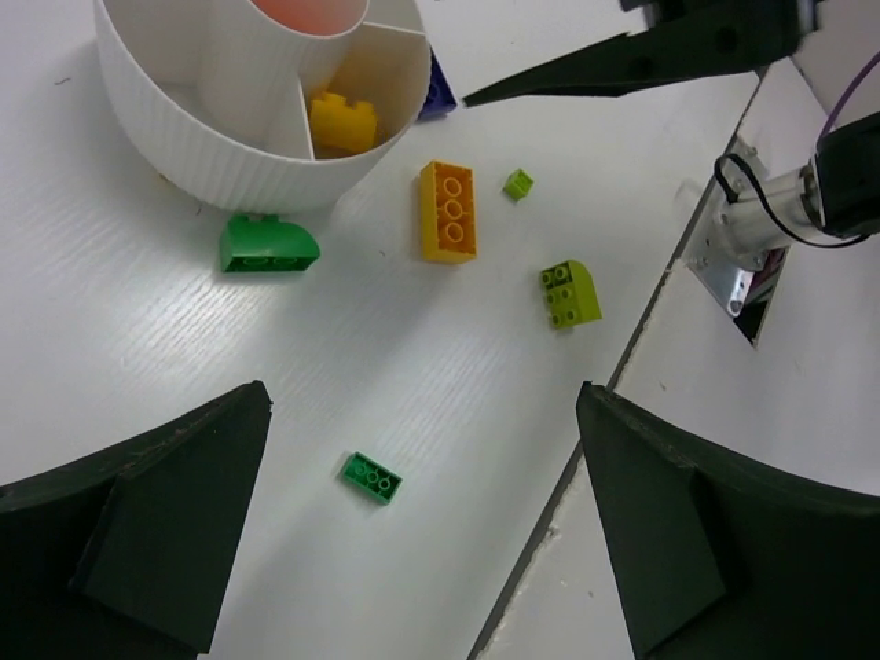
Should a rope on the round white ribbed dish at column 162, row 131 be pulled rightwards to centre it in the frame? yes
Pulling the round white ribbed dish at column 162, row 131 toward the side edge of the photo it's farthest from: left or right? right
